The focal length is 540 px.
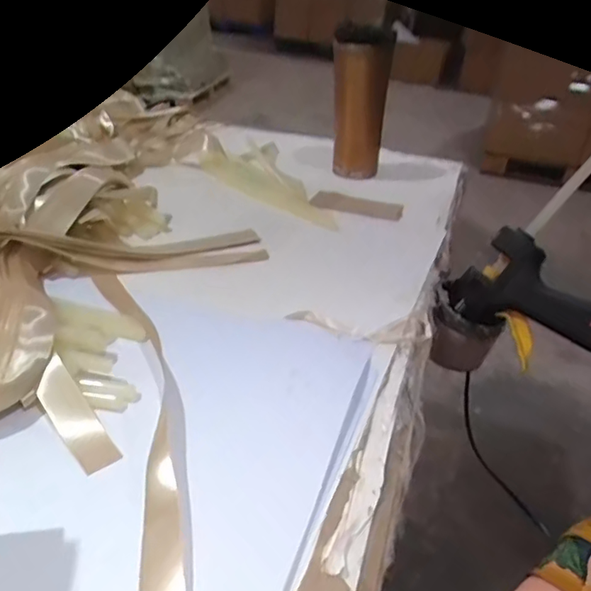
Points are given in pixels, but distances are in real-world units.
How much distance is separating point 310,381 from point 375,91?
0.48m

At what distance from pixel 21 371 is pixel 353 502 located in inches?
9.48

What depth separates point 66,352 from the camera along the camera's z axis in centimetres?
40.6

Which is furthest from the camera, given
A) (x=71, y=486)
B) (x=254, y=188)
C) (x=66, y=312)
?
(x=254, y=188)

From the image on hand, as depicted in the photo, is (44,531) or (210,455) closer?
(44,531)

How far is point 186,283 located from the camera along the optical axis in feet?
1.78

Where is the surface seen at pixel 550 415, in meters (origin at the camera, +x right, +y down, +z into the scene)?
(0.632, 0.297, 1.340)

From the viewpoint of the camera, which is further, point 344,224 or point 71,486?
point 344,224

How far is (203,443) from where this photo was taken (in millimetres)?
367

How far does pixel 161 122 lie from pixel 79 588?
805 millimetres

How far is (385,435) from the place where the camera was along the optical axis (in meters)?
0.38

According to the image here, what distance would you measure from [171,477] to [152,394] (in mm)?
96

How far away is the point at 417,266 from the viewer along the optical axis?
0.56 metres

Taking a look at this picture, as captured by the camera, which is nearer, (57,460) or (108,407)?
(57,460)

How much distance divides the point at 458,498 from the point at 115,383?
92.0 cm

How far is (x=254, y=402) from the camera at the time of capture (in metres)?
0.40

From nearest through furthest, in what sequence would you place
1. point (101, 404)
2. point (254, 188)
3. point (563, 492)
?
1. point (101, 404)
2. point (254, 188)
3. point (563, 492)

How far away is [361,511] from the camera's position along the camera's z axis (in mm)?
328

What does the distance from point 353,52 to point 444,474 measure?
85.4 cm

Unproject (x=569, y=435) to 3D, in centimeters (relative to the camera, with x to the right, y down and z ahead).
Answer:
(68.5, 35.0, 135.5)

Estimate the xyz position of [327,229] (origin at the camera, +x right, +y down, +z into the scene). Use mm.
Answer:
(39, -79, 648)

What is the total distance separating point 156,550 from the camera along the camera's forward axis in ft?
0.96

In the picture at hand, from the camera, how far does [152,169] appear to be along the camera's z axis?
2.616 ft
